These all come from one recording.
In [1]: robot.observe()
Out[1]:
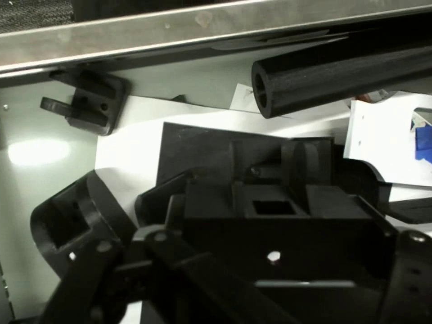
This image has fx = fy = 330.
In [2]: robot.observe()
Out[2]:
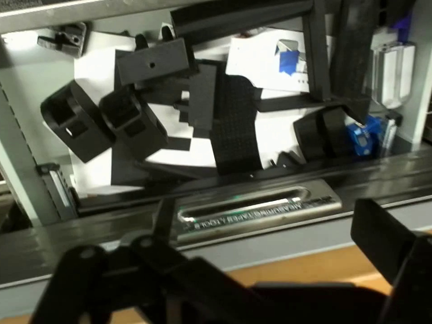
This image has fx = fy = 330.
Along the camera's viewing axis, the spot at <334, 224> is 33.3 cm out.
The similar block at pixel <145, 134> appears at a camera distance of 38.5 cm.
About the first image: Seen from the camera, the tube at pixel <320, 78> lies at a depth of 21.4 cm.
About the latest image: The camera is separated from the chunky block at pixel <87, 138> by 37.4 cm.
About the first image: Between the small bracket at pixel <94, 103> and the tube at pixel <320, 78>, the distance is 14.9 cm.
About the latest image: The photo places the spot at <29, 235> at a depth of 37.5 cm.
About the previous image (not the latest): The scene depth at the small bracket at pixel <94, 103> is 22.1 cm.
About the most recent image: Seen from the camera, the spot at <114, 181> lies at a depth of 45.6 cm.
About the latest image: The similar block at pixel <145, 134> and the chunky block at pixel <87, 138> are 6.5 cm apart.
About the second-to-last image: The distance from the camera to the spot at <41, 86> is 22.6 cm.
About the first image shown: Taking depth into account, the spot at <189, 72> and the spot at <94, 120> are 7.5 cm apart.
